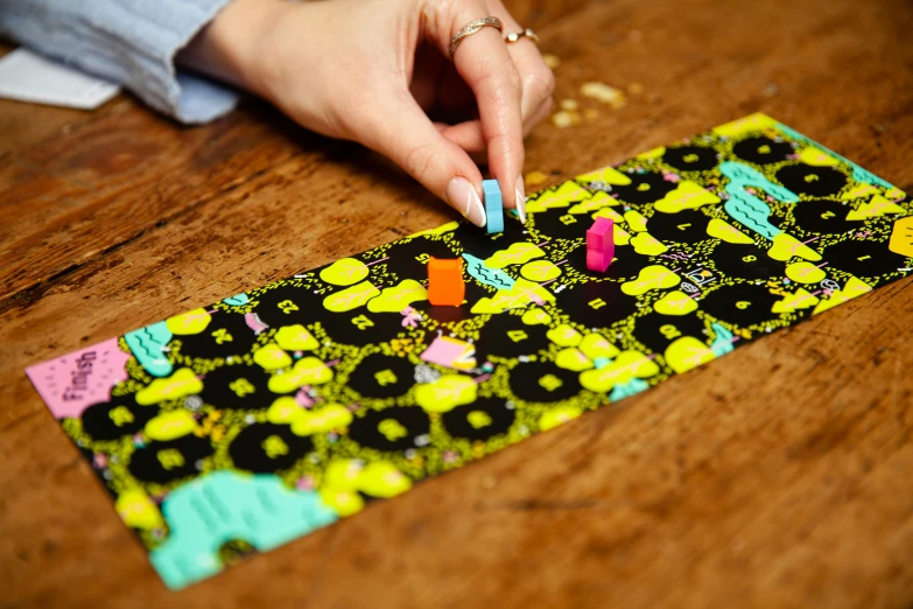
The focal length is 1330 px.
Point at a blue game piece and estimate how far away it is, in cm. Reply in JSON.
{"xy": [493, 205], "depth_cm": 45.1}
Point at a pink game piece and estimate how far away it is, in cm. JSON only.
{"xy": [599, 245], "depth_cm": 42.7}
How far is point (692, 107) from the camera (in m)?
0.536
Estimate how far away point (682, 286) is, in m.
0.426
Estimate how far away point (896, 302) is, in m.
0.421
